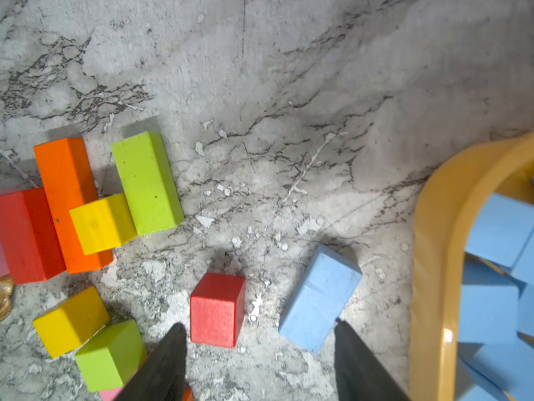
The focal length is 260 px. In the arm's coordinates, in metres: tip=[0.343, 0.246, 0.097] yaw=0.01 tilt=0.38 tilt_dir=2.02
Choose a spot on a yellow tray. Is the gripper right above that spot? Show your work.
Yellow tray: at (497, 166)
Spot straight below the gripper: (284, 255)
Offset right in the image ≈ 0.080 m
Offset up in the image ≈ 0.060 m
Image right, in the arm's axes = (cos(yaw), sin(yaw)) = (cos(0.01), sin(0.01)) = (1.000, 0.010)
Image up, in the arm's axes = (-sin(yaw), cos(yaw)) = (-0.010, 1.000)
Move = offset right × image right + offset up × image up = 0.080 × (1.000, 0.010) + 0.060 × (-0.010, 1.000) = (0.079, 0.061) m
Target = tip + move = (0.343, 0.246) + (0.079, 0.061) = (0.422, 0.307) m
Distance to move = √(0.079² + 0.061²) = 0.100 m
Lined up (within 0.02 m)? 0.100 ≥ 0.02, so no
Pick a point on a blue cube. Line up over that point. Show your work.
Blue cube: at (507, 218)
Spot straight below the gripper: (284, 255)
Offset right in the image ≈ 0.107 m
Offset up in the image ≈ 0.037 m
Image right, in the arm's axes = (cos(yaw), sin(yaw)) = (cos(0.01), sin(0.01)) = (1.000, 0.010)
Image up, in the arm's axes = (-sin(yaw), cos(yaw)) = (-0.010, 1.000)
Move = offset right × image right + offset up × image up = 0.107 × (1.000, 0.010) + 0.037 × (-0.010, 1.000) = (0.107, 0.038) m
Target = tip + move = (0.343, 0.246) + (0.107, 0.038) = (0.450, 0.284) m
Distance to move = √(0.107² + 0.038²) = 0.114 m
Already lined up (within 0.02 m)? 0.114 ≥ 0.02, so no
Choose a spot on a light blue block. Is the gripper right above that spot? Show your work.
Light blue block: at (515, 366)
Spot straight below the gripper: (284, 255)
Offset right in the image ≈ 0.131 m
Offset up in the image ≈ -0.043 m
Image right, in the arm's axes = (cos(yaw), sin(yaw)) = (cos(0.01), sin(0.01)) = (1.000, 0.010)
Image up, in the arm's axes = (-sin(yaw), cos(yaw)) = (-0.010, 1.000)
Move = offset right × image right + offset up × image up = 0.131 × (1.000, 0.010) + (-0.043) × (-0.010, 1.000) = (0.131, -0.042) m
Target = tip + move = (0.343, 0.246) + (0.131, -0.042) = (0.474, 0.204) m
Distance to move = √(0.131² + (-0.042)²) = 0.138 m
Lined up (within 0.02 m)? 0.138 ≥ 0.02, so no
